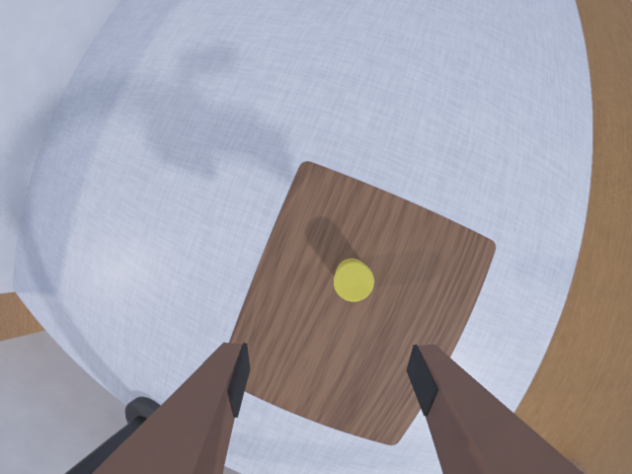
Operator: Could you figure out which of the surface at (189, 291) and the cylinder seen at (354, 279) is farther away?
Robot: The surface at (189, 291).
Operator: Does the surface at (282, 420) sit beyond the 70 centimeters mark from the camera? True or false?
Robot: False.
Operator: How far apart are the cylinder seen at (354, 279) and the surface at (549, 129) in real space, point to point? I need it in centimetres.
Robot: 35.4 centimeters.
Operator: Checking: how far is the surface at (285, 252) from my camera right now? I need it in centimetres.
Robot: 31.1 centimeters.
